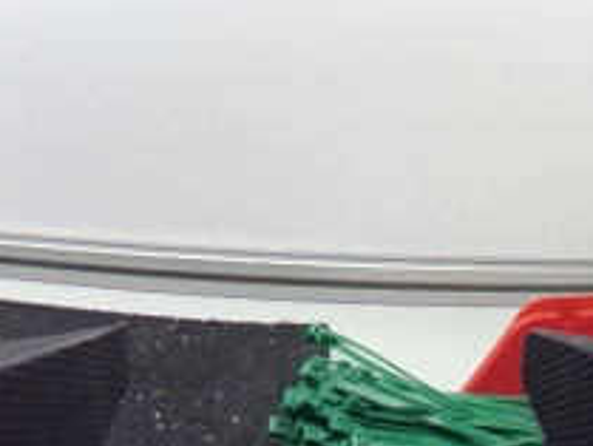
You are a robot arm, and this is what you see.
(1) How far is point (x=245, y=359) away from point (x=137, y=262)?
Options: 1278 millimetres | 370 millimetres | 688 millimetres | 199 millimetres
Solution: 199 millimetres
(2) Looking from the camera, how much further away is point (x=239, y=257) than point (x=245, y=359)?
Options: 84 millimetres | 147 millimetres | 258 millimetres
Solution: 147 millimetres
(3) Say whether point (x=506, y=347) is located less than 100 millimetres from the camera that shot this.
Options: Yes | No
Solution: No
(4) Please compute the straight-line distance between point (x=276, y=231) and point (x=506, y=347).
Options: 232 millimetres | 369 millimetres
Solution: 369 millimetres
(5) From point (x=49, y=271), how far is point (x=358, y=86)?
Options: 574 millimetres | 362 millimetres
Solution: 362 millimetres
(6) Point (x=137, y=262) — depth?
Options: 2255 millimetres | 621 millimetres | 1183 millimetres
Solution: 621 millimetres
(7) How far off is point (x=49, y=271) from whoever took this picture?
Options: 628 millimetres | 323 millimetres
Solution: 628 millimetres
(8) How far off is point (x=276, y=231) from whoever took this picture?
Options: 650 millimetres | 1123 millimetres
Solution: 650 millimetres
